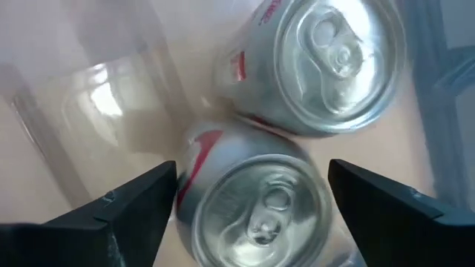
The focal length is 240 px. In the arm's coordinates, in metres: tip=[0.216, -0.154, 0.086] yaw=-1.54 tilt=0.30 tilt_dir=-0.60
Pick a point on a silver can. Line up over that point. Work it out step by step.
Silver can: at (255, 204)
Spot straight below the gripper: (260, 173)
Offset right in the picture: about -0.006 m
Offset up in the picture: about -0.007 m
Picture right, in the arm's axes = (cos(yaw), sin(yaw)) = (cos(-1.54), sin(-1.54)) = (0.031, -1.000)
Picture up, in the arm's axes = (-sin(yaw), cos(yaw)) = (1.000, 0.031)
Move = offset right * picture right + offset up * picture up = -0.006 * (0.031, -1.000) + (-0.007) * (1.000, 0.031) = (-0.007, 0.006) m
Goal = tip + move = (0.216, -0.154) + (-0.007, 0.006) = (0.209, -0.148) m
Distance to move = sqrt((-0.007)^2 + 0.006^2) = 0.009 m
Lined up to begin with (within 0.02 m)? 0.009 < 0.02, so yes
